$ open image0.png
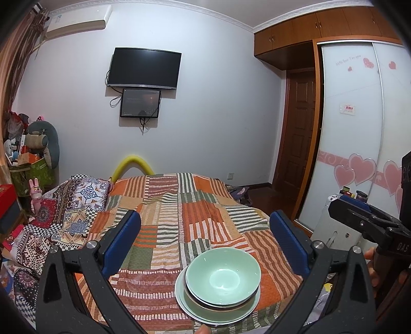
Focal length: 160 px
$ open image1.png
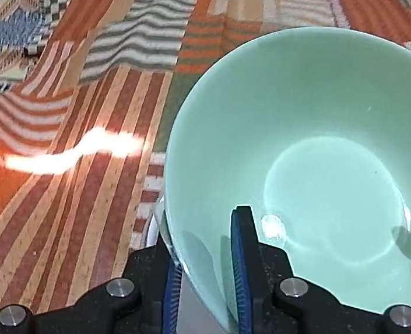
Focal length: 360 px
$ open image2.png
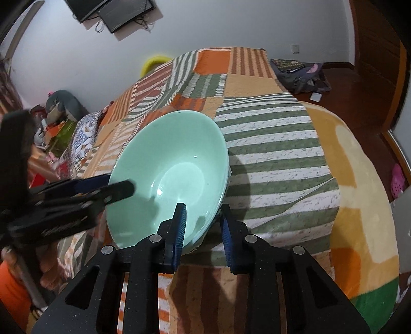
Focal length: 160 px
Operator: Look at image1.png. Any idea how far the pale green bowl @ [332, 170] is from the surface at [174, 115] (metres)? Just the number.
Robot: 0.2
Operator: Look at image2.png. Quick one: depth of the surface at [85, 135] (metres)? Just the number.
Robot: 0.6
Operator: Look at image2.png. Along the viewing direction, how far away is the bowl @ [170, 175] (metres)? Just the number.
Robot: 0.2
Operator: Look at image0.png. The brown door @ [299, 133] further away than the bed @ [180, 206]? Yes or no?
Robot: Yes
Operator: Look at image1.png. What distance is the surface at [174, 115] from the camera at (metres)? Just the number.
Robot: 0.3
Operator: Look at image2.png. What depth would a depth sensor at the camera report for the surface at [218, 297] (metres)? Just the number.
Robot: 0.1
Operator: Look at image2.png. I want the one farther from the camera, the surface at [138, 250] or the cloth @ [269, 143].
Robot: cloth @ [269, 143]
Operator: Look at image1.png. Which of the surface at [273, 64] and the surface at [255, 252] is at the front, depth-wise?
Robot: surface at [255, 252]
